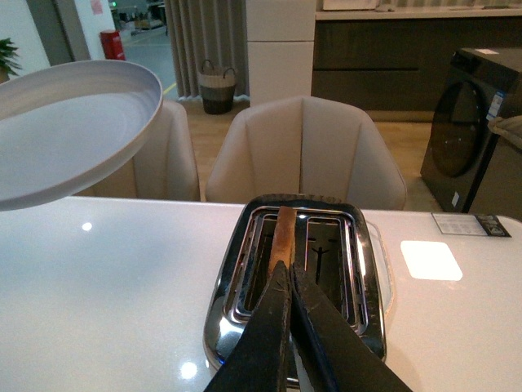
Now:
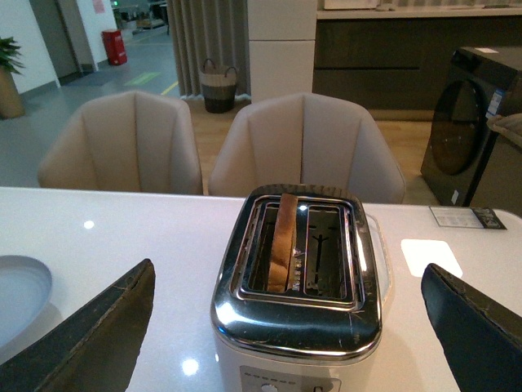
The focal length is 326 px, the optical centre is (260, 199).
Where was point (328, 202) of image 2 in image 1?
[328, 214]
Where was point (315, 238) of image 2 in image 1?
[314, 251]
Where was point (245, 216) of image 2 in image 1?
[241, 229]
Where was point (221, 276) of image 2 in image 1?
[215, 295]
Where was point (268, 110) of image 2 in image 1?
[267, 114]
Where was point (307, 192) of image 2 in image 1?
[306, 202]
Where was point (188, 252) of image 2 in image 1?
[184, 262]
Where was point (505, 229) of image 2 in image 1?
[509, 236]
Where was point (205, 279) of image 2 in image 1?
[201, 291]
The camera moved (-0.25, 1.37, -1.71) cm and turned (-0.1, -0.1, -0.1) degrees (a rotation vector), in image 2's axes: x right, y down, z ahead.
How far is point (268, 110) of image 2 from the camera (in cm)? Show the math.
Match in image 1: (267, 114)
Lens distortion: small
Without the rotation = (267, 114) rotated by (0.1, 0.1, 0.1) degrees = (268, 113)
Parallax in y = 113 - 110 = 3 px, too small to triangulate
Depth by eye ~ 87.3 cm
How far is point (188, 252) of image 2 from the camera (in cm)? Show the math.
Match in image 1: (184, 262)
Lens distortion: small
Without the rotation = (184, 262) rotated by (0.1, 0.1, 0.1) degrees = (185, 261)
Parallax in y = 261 - 252 = 9 px, too small to triangulate
Depth by eye ~ 62.3 cm
